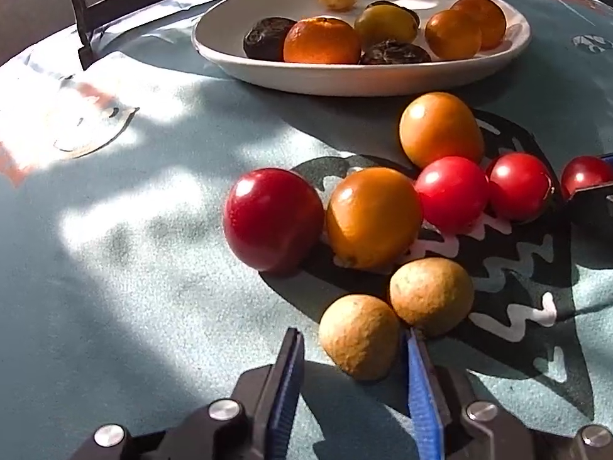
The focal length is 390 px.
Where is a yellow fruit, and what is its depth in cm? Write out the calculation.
Pixel: (359, 330)
Edge pixels: (331, 304), (392, 365)
Size in the image = √((392 − 331)² + (365 − 304)²) = 86 px
True size ≈ 2.7 cm
Distance from the camera = focal length × true size / size in the image = 390 × 2.7 / 86 = 12.2 cm
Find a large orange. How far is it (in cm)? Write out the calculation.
Pixel: (373, 213)
Edge pixels: (374, 167), (374, 269)
Size in the image = 269 − 167 = 102 px
True size ≈ 3.7 cm
Distance from the camera = focal length × true size / size in the image = 390 × 3.7 / 102 = 14.1 cm
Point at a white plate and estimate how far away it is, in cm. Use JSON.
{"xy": [219, 31], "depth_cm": 26.2}
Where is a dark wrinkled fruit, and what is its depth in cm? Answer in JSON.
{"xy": [390, 51], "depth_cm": 20.1}
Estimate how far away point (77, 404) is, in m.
0.111
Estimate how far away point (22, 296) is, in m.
0.138
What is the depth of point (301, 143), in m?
0.196
